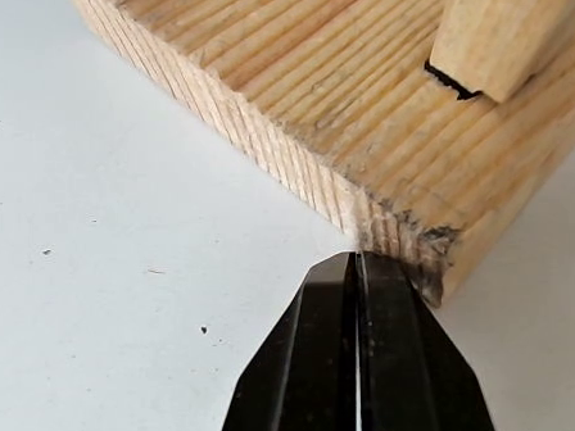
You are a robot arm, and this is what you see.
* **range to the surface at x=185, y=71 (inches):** 5
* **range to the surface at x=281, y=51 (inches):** 4
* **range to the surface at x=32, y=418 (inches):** 4
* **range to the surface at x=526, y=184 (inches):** 3
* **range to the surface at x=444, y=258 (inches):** 3
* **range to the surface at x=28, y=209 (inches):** 5
